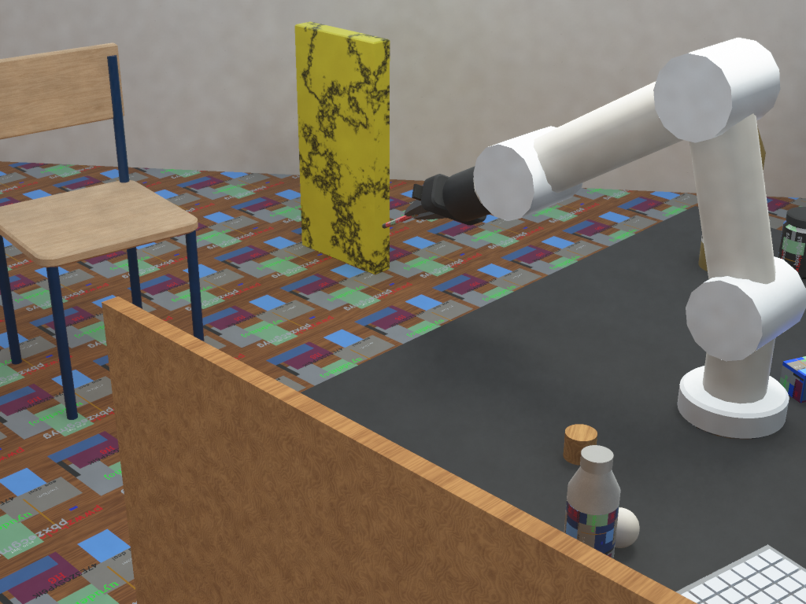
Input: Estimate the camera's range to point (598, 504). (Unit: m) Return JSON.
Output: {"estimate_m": 1.07}
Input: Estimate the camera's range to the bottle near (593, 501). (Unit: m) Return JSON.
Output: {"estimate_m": 1.07}
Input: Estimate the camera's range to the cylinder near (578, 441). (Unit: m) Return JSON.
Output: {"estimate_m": 1.27}
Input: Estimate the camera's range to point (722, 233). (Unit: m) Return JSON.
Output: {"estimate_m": 1.28}
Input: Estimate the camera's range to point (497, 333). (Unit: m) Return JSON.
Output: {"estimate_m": 1.58}
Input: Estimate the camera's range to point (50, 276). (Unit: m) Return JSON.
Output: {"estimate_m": 2.82}
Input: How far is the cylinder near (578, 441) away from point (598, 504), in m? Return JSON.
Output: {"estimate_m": 0.21}
